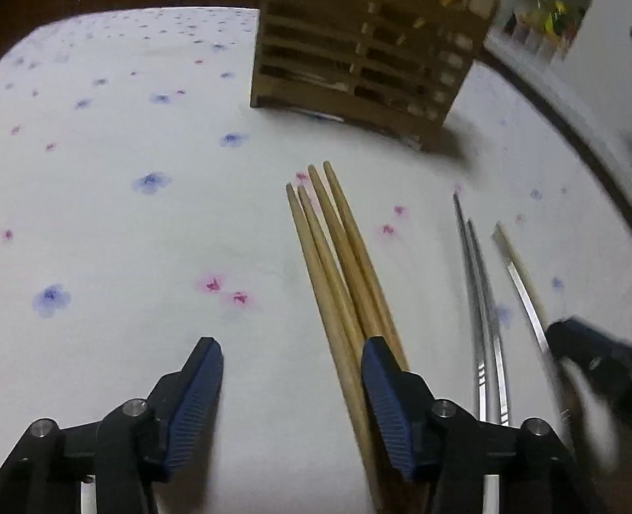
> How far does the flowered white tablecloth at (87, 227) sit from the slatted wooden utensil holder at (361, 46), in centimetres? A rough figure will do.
About 19 centimetres apart.
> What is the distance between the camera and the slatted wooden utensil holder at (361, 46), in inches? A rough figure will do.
About 7 inches.
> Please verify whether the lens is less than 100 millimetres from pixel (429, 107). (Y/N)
N
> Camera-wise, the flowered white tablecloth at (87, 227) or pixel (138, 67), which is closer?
That would be the flowered white tablecloth at (87, 227).
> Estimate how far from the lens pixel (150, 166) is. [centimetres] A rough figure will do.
Roughly 17 centimetres from the viewpoint.
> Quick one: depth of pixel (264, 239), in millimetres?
Estimated at 157 millimetres.
